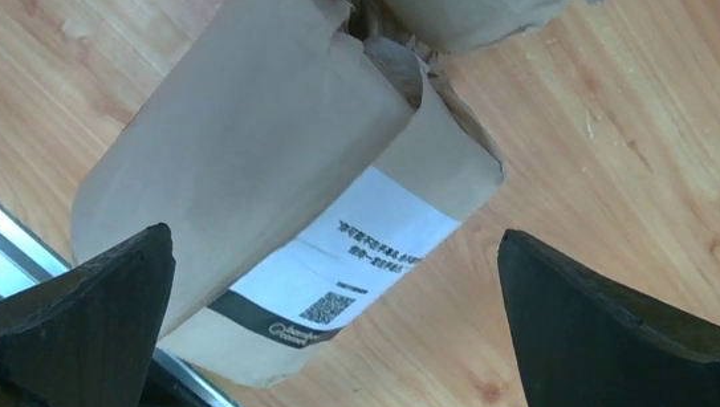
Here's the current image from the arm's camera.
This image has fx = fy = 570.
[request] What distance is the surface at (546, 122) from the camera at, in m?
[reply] About 0.263m from the camera.
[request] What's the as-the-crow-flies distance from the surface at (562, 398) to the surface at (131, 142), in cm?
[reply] Roughly 14.3cm in a straight line.
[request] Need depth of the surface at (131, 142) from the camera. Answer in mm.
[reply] About 180mm.
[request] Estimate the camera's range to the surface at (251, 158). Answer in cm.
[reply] The camera is 15.6cm from the surface at (251, 158).
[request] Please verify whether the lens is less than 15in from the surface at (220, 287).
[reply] yes
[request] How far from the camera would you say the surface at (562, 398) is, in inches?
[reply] 4.4in, roughly.
